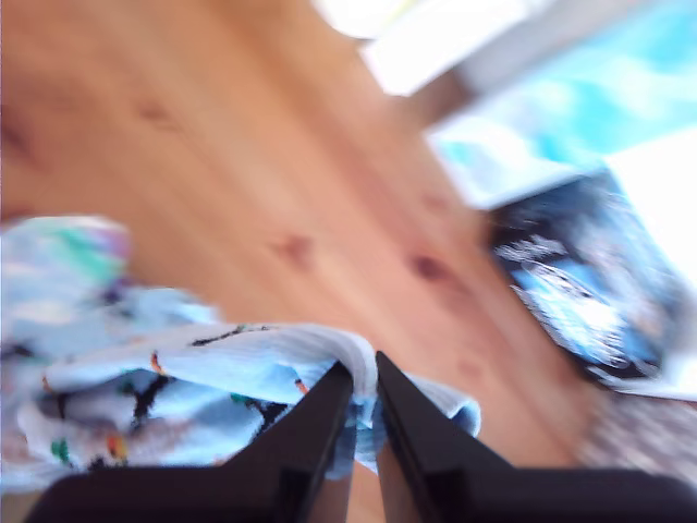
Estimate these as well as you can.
(1) Which of these is closer to the viewer: the spot at (389, 401) or the spot at (235, 197)? Use a full sentence.
Solution: Between the spot at (389, 401) and the spot at (235, 197), the one closer to the camera is the spot at (389, 401).
(2) What distance is the spot at (13, 390) from the camera at? Use a full sentence.
Solution: The distance from the camera to the spot at (13, 390) is 22.4 cm.
(3) How far into the scene is the spot at (411, 85), counting from the camera? Use a full sentence.
Solution: The camera is separated from the spot at (411, 85) by 48.8 cm.
(4) Which is farther out, the spot at (462, 460) or the spot at (625, 351)? Use a full sentence.
Solution: In terms of distance to the camera, between the spot at (462, 460) and the spot at (625, 351) the larger belongs to the spot at (625, 351).
(5) What distance is the spot at (518, 389) from the camera at? Use a full sentence.
Solution: Seen from the camera, the spot at (518, 389) lies at a depth of 52.6 cm.
